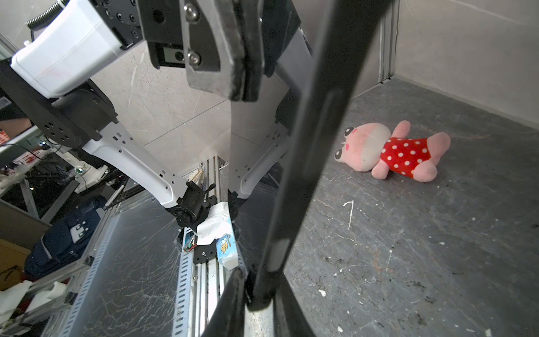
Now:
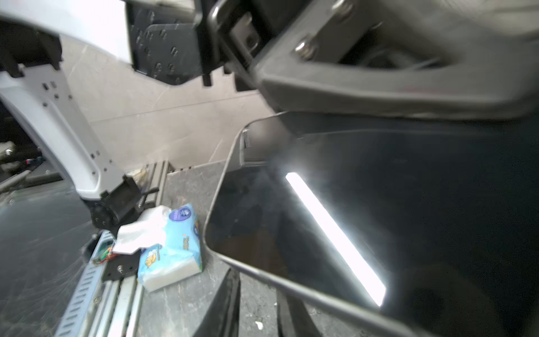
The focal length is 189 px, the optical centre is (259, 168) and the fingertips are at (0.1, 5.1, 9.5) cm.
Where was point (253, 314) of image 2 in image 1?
[316, 284]
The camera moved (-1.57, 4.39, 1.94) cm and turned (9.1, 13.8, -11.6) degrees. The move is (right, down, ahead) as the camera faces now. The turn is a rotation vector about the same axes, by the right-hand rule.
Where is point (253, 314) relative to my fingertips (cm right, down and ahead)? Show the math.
In image 1: (316, 284)
Lens distortion: small
Corrected for the turn = (316, 284) rotated by (-9.1, -13.8, 11.6) degrees = (243, 331)
Parallax in y = 331 - 314 = 17 px
Pixels from centre = 331 - 168 = 163 px
Depth = (focal length * move down - pixels from centre * move ahead) / parallax = (189 * 4.39 - 163 * 1.94) / 17 = (829.71 - 316.22) / 17 = 513.49 / 17 = 30.2 cm
Right of the camera ~ -0.9 cm
Down from the camera ~ 21.7 cm
From the fingertips = (right, down, depth) - fingertips = (-0.9, 21.7, 30.2) - (0.1, 5.1, 9.5) = (-1.0, 16.6, 20.7) cm
Between the fingers? no
